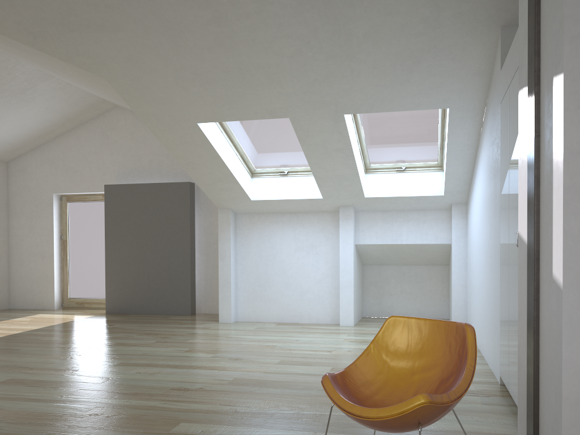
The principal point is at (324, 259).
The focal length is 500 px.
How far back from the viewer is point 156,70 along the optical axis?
4.76m

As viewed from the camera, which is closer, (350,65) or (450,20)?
(450,20)

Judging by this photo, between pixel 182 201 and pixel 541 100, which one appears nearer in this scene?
pixel 541 100

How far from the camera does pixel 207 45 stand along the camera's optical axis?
4396 mm

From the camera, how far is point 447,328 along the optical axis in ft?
8.56

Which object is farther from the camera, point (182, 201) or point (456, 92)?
point (182, 201)

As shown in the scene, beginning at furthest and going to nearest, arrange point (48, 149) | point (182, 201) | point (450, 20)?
point (48, 149), point (182, 201), point (450, 20)

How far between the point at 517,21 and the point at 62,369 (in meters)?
4.90

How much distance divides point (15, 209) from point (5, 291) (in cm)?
154

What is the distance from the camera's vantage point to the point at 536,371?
74.8 inches

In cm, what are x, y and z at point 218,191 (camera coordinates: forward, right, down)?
(702, -148, -95)

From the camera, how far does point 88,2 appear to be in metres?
4.05

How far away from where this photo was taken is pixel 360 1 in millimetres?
3851

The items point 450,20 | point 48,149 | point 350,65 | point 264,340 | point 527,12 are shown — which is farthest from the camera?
point 48,149

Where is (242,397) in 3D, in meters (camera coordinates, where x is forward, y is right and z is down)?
(3.72, -0.61, 1.02)

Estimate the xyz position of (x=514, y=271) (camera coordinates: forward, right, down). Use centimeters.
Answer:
(334, 126, 8)

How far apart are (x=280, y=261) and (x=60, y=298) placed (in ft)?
15.7

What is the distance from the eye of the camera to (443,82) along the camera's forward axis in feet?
15.2

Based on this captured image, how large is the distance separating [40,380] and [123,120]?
604cm

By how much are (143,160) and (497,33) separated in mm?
6706

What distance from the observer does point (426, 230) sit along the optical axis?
7.11 metres

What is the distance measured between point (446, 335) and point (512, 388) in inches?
45.7

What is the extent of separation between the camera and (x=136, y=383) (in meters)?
4.11
